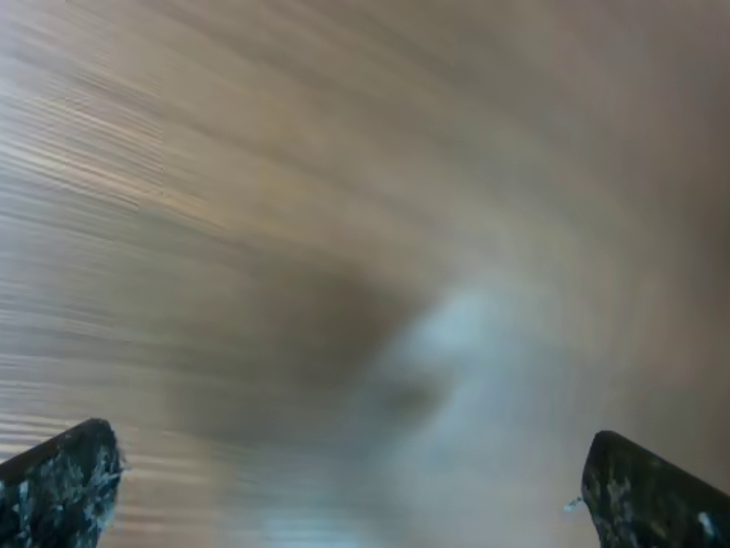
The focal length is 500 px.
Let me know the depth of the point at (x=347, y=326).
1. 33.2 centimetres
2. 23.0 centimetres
1
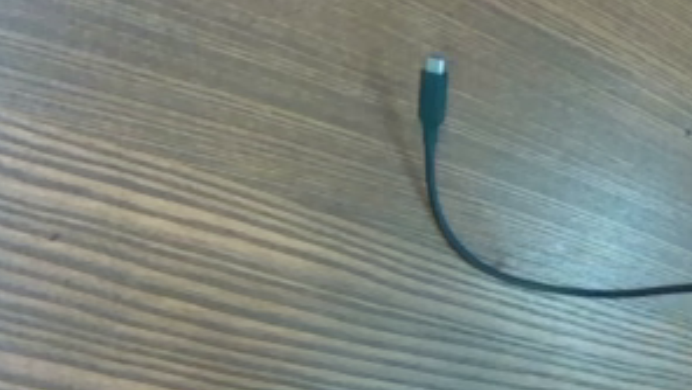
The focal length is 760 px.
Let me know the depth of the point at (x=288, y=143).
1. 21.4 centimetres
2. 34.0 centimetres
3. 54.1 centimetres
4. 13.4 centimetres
2
